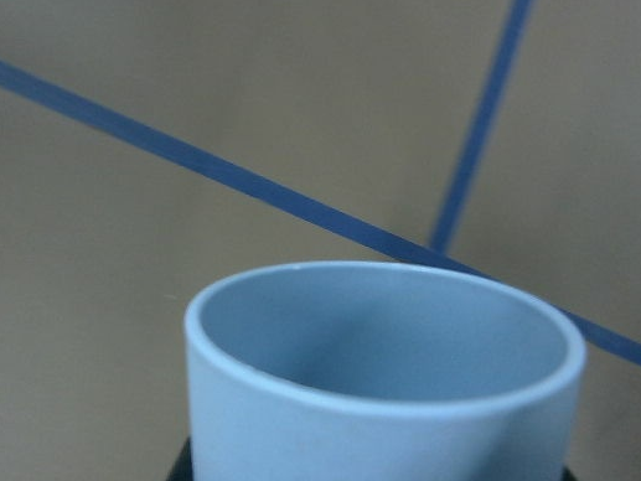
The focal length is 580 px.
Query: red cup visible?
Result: no
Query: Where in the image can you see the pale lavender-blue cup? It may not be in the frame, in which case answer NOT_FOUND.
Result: (373, 404)
